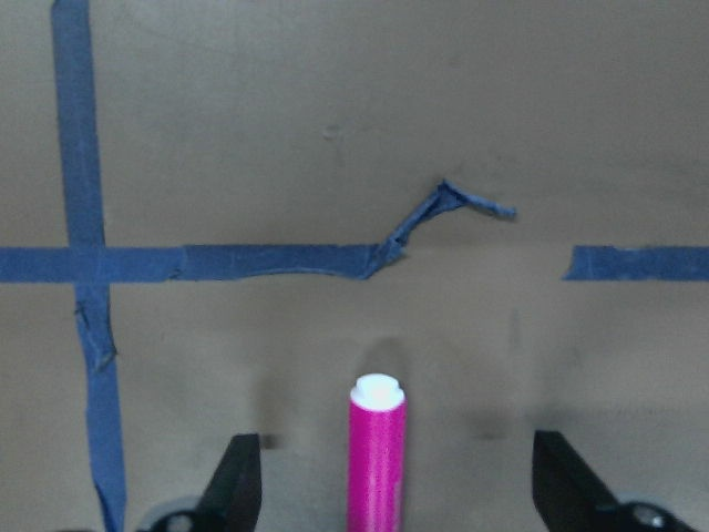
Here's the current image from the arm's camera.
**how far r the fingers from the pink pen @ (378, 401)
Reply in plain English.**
The pink pen @ (378, 401) lies roughly 1.2 in from the fingertips.

